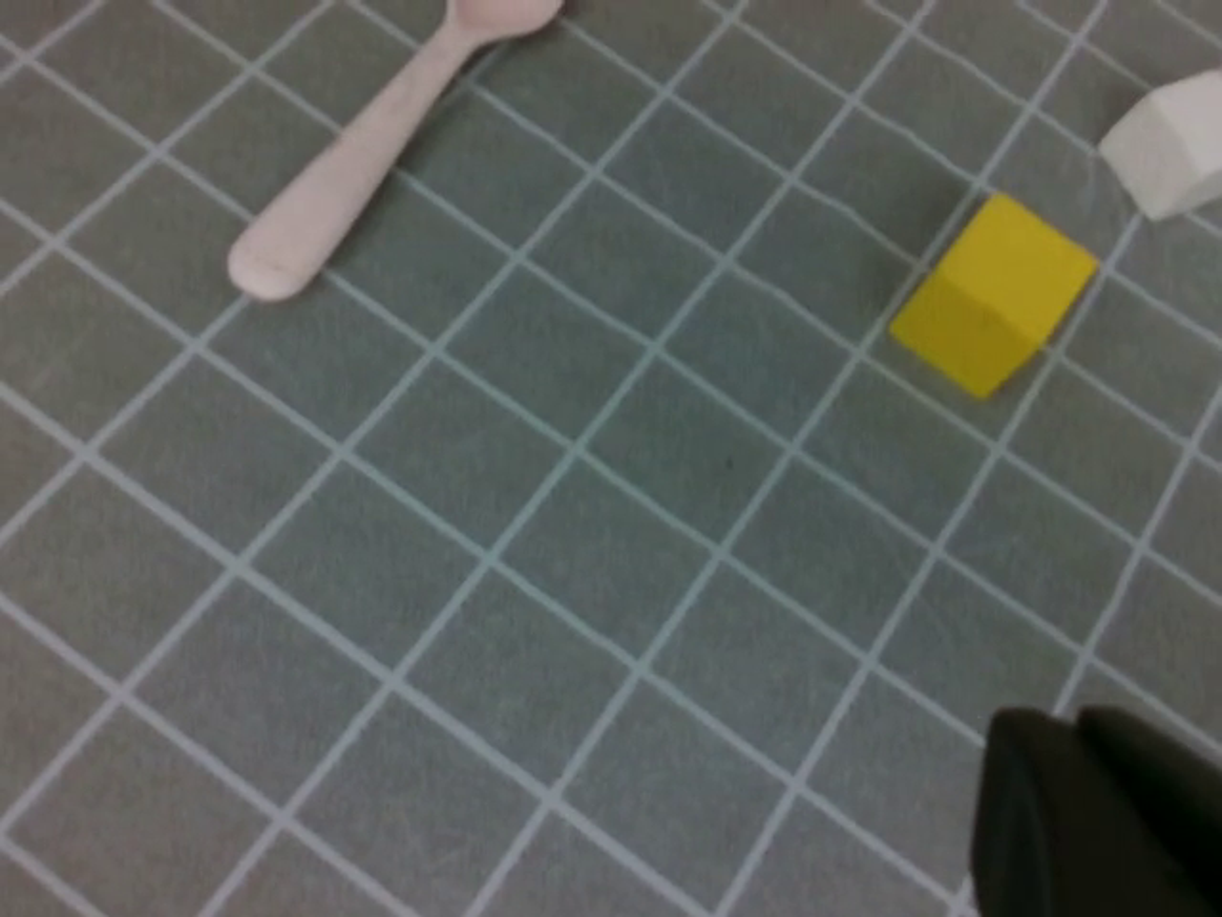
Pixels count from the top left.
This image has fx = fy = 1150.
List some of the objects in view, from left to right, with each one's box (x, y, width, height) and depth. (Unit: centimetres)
pink spoon: [227, 0, 336, 302]; 31.8 cm
yellow block: [890, 195, 208, 202]; 32.3 cm
white block: [1100, 71, 122, 149]; 37.2 cm

